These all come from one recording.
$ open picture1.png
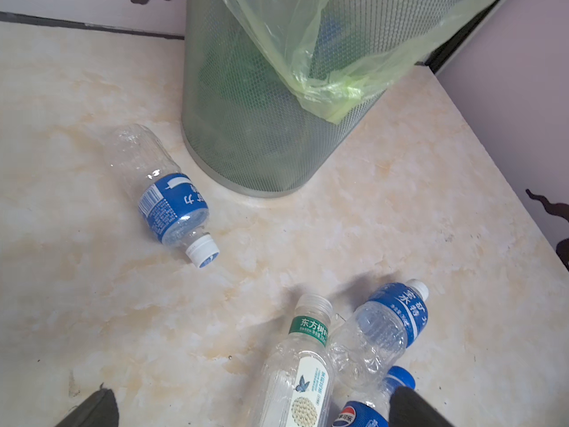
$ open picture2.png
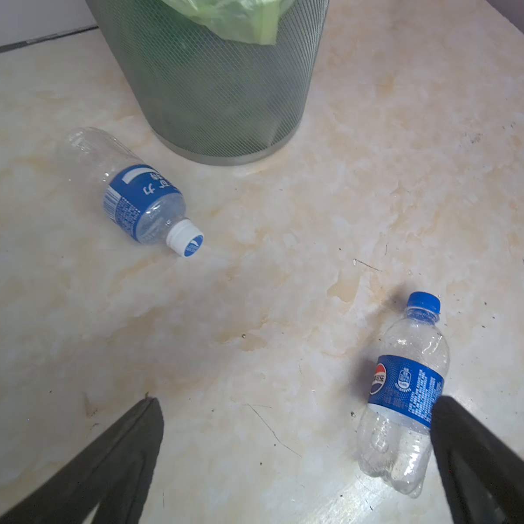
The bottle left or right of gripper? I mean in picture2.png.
right

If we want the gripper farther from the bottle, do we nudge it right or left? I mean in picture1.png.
right

